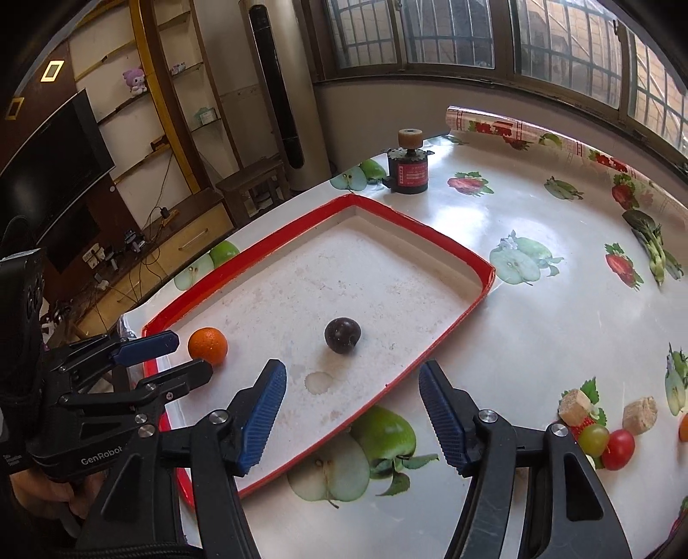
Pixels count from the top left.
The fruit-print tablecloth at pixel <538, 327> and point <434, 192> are 0.244 metres apart.
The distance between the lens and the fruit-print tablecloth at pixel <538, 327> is 0.190 metres.
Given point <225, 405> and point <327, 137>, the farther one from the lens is point <327, 137>.
